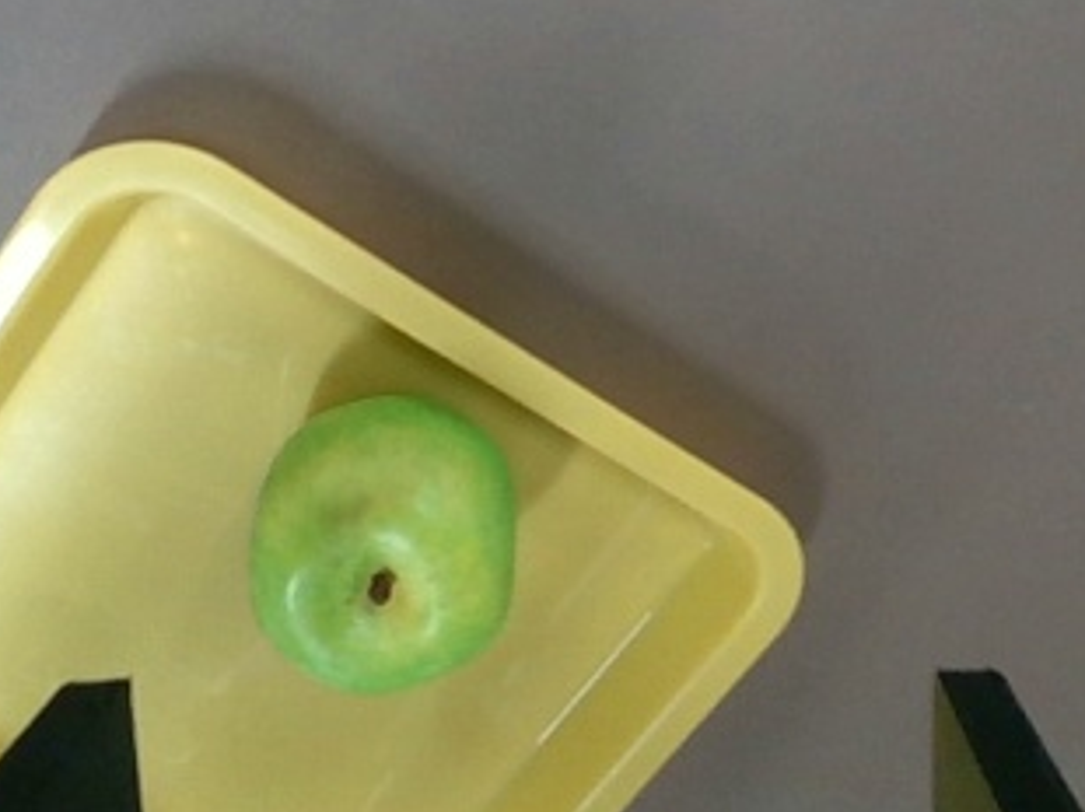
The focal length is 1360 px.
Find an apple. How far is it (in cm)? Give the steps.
Position in the image: (383, 551)
Edges: (383, 397), (383, 691)
Size in pixels = 691 - 397 = 294 px
True size ~ 8.0 cm
Depth = focal length * true size / size in pixels = 1360 * 8.0 / 294 = 37.0 cm
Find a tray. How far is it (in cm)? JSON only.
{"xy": [40, 519], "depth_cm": 41.8}
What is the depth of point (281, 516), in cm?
36.6
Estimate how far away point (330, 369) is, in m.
0.414
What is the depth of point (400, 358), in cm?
41.5
